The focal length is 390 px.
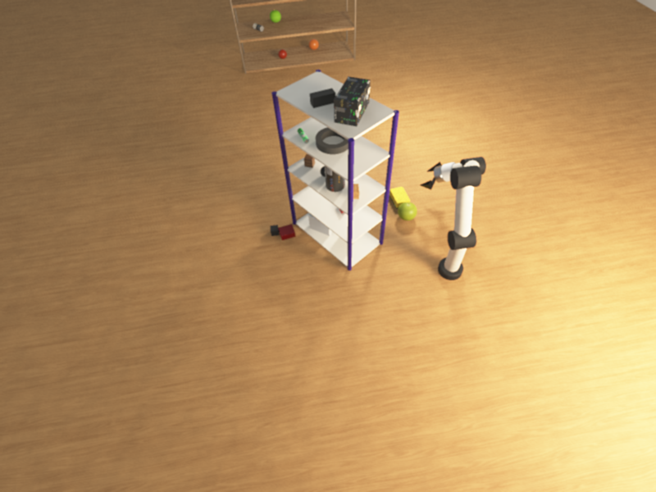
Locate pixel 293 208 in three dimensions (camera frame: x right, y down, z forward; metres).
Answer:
(-0.143, -0.153, 1.585)

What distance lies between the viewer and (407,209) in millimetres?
1600

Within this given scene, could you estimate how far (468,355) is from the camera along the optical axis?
1.280 meters

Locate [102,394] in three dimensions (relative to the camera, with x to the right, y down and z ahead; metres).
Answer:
(-0.727, 0.478, 1.246)

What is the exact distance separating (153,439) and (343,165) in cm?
101.0

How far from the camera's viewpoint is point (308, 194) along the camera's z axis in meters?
1.550

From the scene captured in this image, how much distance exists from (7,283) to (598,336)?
7.215ft

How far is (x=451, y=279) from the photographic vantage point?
1.450 meters

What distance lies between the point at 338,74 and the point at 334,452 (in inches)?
83.74

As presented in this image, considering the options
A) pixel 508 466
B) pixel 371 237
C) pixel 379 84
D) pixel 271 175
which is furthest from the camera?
pixel 379 84

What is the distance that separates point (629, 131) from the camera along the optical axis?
197.1 centimetres

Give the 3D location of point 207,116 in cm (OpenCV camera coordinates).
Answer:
(-68.8, -73.9, 219.3)

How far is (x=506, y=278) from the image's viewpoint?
145.9 centimetres

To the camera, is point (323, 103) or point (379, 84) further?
point (379, 84)

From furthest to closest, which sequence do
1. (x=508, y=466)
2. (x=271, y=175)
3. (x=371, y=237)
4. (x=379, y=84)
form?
(x=379, y=84) → (x=271, y=175) → (x=371, y=237) → (x=508, y=466)

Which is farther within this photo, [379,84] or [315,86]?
[379,84]

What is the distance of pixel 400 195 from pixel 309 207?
0.442 meters

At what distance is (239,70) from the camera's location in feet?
8.206

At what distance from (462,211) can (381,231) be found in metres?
0.344

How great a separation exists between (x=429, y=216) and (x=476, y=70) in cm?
129.0

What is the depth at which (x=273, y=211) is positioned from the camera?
5.624 ft

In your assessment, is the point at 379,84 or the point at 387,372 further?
the point at 379,84

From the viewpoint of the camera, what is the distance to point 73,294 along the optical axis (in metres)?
1.484
